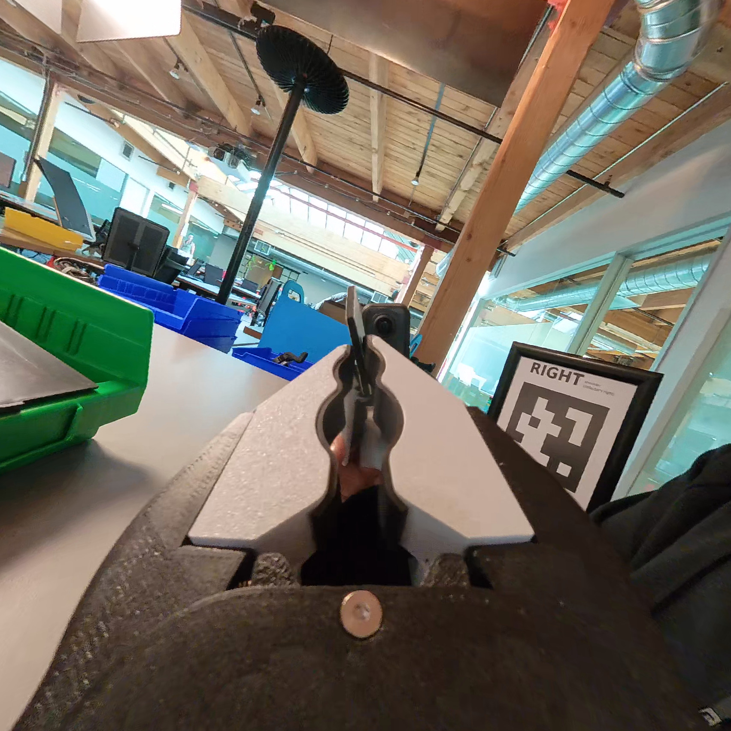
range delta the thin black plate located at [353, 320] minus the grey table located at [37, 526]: -3.1cm.
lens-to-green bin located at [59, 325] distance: 24.5cm.
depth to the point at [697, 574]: 27.7cm.
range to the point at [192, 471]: 7.6cm.
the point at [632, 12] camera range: 173.8cm.
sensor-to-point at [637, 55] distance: 165.7cm.
